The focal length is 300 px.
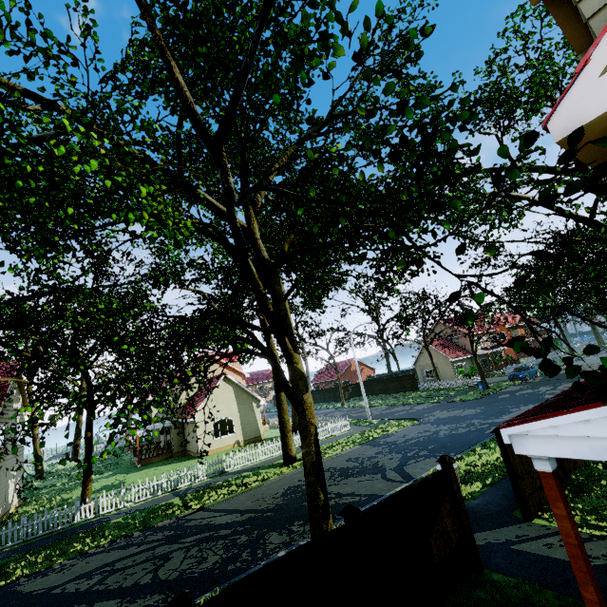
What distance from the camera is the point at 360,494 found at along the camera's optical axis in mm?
11940

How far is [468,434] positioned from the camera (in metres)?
17.1

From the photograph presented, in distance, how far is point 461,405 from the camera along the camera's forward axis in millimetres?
26401

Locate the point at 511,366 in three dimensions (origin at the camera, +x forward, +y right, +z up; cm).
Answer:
(4462, 3043, -923)

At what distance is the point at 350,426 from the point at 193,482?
1361cm

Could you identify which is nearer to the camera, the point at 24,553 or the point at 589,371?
the point at 589,371

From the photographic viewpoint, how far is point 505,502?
8902mm

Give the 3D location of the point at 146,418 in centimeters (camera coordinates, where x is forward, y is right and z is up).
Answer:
(760, -393, -288)

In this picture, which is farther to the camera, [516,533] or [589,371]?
[516,533]

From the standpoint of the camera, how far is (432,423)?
71.2ft

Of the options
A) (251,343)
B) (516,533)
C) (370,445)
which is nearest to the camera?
(516,533)

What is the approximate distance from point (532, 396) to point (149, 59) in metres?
31.5

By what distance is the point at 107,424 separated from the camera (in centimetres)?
714

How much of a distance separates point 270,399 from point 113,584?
72.5 metres

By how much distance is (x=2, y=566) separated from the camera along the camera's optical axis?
11.8 m

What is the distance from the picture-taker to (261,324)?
20.6 metres

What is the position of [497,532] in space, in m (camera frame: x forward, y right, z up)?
(7.60, 4.83, -5.72)

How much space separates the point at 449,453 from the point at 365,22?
54.0ft

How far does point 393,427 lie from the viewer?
2263 cm

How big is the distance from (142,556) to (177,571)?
2.42 meters

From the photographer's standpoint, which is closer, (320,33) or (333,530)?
(320,33)

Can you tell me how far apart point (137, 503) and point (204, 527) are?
7.14 metres

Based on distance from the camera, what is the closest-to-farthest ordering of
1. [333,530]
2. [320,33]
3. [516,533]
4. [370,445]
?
[320,33]
[333,530]
[516,533]
[370,445]
